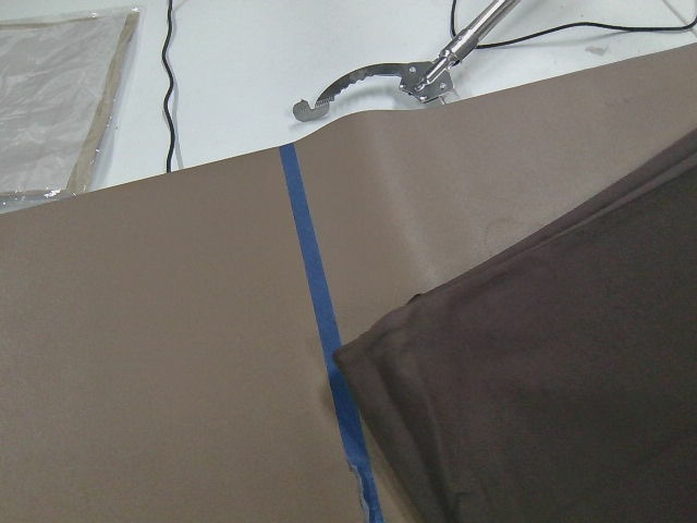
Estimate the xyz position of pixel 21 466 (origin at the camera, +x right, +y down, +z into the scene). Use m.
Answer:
(-0.159, 0.098, 0.244)

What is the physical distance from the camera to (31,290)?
294 mm

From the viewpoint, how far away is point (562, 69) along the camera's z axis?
48.9cm

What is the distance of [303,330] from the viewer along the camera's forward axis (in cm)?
26.4

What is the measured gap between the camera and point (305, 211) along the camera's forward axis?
0.991 feet

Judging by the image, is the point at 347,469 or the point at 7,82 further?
the point at 7,82

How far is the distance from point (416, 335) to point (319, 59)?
0.376 meters

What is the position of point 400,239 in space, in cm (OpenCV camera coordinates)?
(2.9, -1.4, 28.6)

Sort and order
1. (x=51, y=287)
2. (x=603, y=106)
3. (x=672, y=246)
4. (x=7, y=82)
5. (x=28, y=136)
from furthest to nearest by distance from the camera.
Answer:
(x=7, y=82), (x=28, y=136), (x=603, y=106), (x=51, y=287), (x=672, y=246)

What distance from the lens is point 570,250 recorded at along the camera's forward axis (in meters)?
0.272

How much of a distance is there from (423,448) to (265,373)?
3.35 inches

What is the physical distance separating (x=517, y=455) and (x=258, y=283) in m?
0.156

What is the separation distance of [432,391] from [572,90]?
0.721 feet

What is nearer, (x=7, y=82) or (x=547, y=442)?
(x=547, y=442)

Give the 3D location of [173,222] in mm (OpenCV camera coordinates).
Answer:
(-106, -25, 308)

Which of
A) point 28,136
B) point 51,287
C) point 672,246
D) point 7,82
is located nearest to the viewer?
point 672,246

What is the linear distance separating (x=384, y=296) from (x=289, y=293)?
5.2 centimetres

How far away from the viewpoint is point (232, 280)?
0.931ft

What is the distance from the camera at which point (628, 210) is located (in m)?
0.280

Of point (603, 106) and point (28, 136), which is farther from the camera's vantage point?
point (28, 136)

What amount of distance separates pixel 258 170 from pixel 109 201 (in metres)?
0.097

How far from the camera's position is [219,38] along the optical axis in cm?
56.2

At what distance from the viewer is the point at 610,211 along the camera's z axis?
0.921 feet
